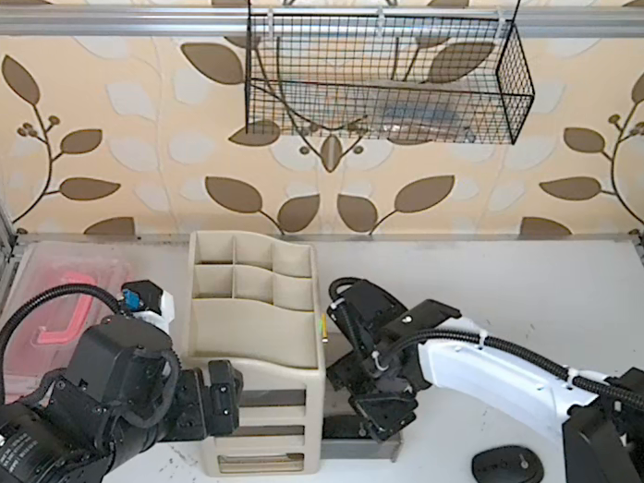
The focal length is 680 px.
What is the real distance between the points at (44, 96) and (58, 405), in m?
0.717
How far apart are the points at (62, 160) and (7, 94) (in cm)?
13.6
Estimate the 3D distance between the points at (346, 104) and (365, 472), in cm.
51.1
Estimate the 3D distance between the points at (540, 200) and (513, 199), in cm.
4.6
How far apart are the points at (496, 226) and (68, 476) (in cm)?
99.3
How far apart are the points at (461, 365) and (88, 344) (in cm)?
34.2
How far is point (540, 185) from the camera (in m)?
1.186
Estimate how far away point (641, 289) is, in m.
1.172
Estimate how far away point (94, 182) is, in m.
1.167
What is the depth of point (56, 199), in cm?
121.0
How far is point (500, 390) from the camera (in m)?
0.600
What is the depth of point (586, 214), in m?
1.220
